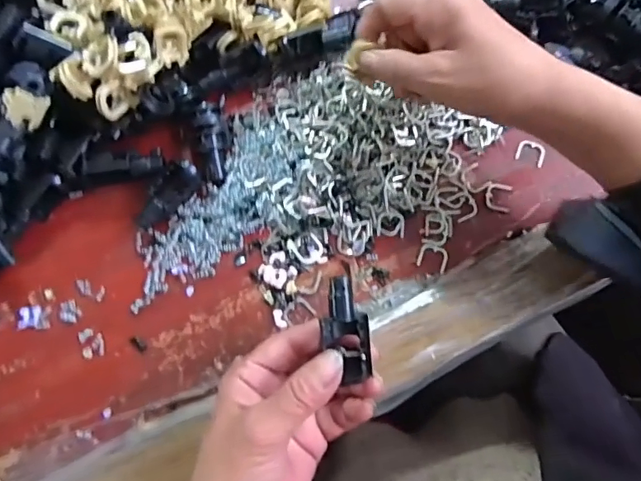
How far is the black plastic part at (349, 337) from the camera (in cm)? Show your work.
Edge pixels: (340, 275), (349, 386)
Physical size ≈ 5.8 cm
Apparent size = √((349 - 340)² + (386 - 275)²) = 111 px
Focal length ≈ 500 px
Distance from the camera = focal length × physical size / apparent size = 500 × 5.8 / 111 = 26.1 cm
